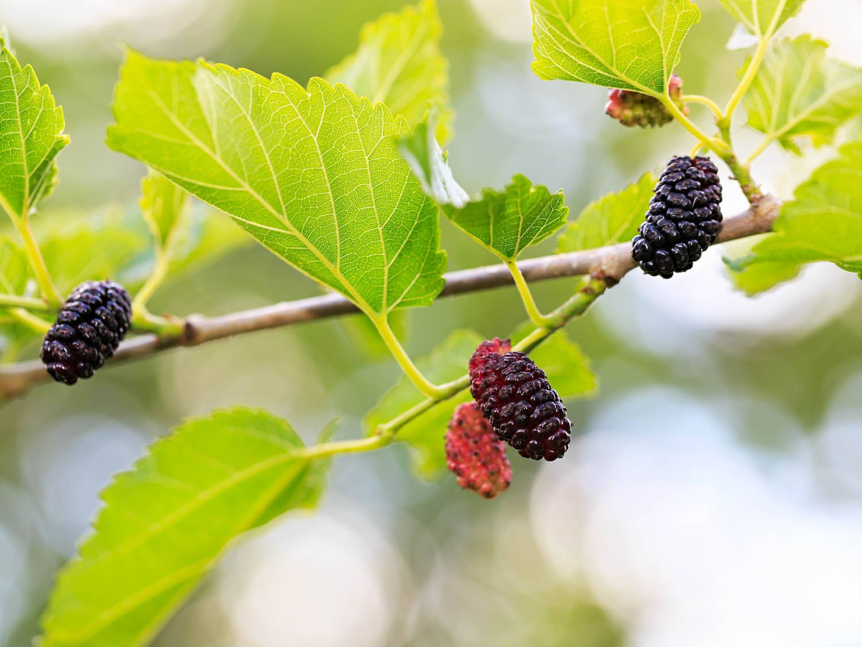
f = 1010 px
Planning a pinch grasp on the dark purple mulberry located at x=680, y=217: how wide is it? 0.5 inches
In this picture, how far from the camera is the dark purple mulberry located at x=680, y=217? 7.0 inches
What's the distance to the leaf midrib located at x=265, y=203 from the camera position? 7.1 inches
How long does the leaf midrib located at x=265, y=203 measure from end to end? 2.3 inches
